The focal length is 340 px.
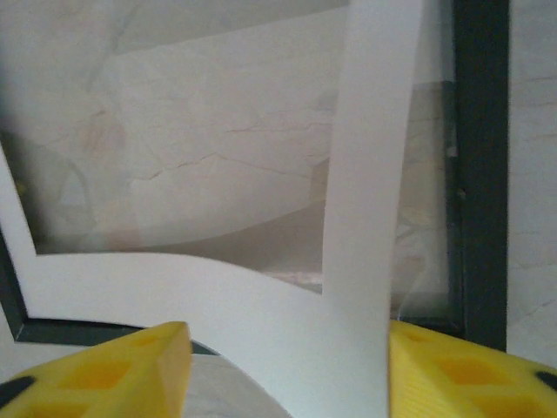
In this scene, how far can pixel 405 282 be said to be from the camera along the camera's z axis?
0.646 feet

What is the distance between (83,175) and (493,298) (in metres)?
0.265

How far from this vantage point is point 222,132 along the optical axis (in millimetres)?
204

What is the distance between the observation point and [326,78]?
0.181m

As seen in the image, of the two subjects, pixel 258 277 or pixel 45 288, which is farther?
pixel 45 288

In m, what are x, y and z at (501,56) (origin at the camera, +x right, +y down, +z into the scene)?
(0.097, -0.066, 0.144)

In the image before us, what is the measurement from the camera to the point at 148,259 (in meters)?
0.232

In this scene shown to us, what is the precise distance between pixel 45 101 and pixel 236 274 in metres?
0.178

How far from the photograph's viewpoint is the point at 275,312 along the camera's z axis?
197 millimetres

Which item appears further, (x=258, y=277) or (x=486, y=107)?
(x=258, y=277)

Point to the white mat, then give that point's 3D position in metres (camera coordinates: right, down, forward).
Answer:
(374,174), at (0.054, -0.019, 0.183)

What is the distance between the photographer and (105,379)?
0.070 meters

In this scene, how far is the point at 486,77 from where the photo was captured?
0.148 m

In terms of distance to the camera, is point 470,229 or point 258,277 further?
point 258,277

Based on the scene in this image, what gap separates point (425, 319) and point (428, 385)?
148mm

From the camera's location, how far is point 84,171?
0.240 meters

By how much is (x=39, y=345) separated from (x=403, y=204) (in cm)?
32.7

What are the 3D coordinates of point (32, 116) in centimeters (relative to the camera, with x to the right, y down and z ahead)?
(-17.1, -6.6, 24.0)
